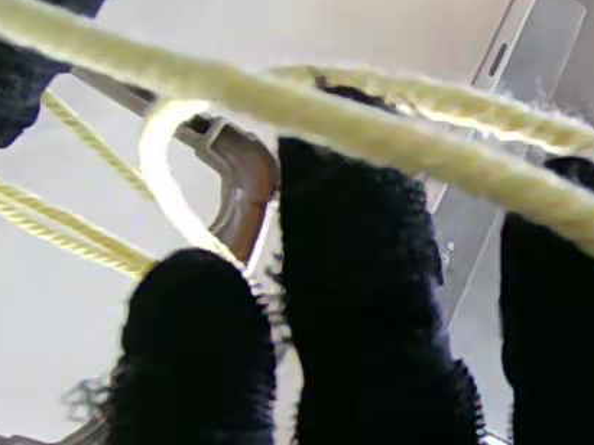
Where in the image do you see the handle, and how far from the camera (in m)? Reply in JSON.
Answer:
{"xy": [229, 185], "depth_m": 0.276}

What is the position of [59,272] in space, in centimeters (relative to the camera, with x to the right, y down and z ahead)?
(-11.6, 2.8, 46.5)

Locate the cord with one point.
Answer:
(431, 162)

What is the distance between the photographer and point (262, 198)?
0.28 metres

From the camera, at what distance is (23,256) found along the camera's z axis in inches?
18.17

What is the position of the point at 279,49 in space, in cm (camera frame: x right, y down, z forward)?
(-0.6, -10.6, 52.2)

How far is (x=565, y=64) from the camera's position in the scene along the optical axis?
0.58m

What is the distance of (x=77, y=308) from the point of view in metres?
0.47

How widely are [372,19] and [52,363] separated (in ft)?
0.94

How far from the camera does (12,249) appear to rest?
1.513 ft

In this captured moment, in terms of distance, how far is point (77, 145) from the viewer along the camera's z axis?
0.48 meters

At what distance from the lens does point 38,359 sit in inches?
18.10

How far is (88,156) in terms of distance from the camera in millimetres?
487
